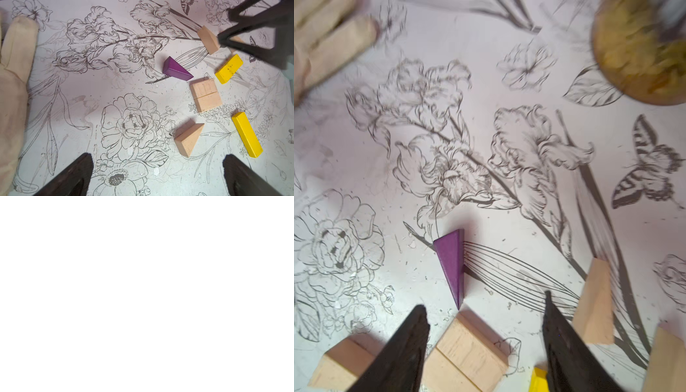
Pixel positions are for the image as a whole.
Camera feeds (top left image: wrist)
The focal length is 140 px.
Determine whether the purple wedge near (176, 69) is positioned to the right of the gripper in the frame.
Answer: Yes
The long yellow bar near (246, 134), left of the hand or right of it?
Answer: Right
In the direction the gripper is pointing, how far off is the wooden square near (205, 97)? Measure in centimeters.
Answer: 18.6 cm
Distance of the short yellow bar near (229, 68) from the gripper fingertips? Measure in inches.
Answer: 12.2 in
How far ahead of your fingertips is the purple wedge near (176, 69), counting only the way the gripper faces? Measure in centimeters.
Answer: 18.6 cm
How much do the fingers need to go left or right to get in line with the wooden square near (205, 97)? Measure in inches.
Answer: Right by 3.9 in
